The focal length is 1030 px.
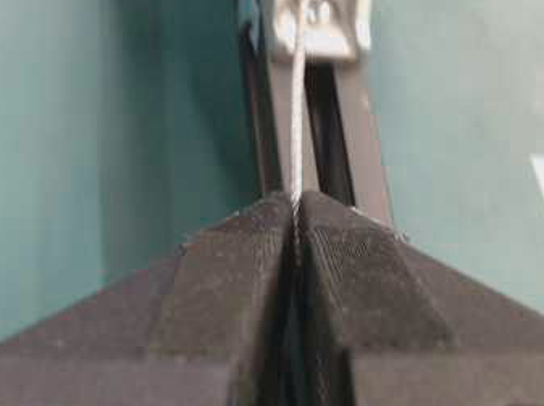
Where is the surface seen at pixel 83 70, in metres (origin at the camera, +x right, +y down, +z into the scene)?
(-0.042, -0.030, 0.227)

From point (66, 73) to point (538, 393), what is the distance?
0.582 ft

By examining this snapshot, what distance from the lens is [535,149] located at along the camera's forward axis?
0.24 metres

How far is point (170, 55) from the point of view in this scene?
235mm

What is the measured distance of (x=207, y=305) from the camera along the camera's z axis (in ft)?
0.28

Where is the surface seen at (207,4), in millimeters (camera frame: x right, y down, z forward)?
(-16, -48, 246)

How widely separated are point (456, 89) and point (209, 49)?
6.1 cm

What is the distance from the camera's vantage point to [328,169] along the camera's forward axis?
186 millimetres

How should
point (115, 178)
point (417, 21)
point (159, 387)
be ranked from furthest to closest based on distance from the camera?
point (417, 21)
point (115, 178)
point (159, 387)

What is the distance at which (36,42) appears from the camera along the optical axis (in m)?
0.23

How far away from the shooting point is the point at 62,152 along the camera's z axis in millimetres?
215

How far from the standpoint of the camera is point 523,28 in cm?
26.6

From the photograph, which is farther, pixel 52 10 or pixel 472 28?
pixel 472 28

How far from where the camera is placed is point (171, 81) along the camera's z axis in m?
0.23

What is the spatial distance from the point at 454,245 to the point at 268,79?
6.2cm

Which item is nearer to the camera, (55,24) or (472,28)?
(55,24)

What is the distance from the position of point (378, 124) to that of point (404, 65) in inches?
0.82

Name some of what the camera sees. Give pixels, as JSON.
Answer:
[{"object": "wire", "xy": [292, 113]}]
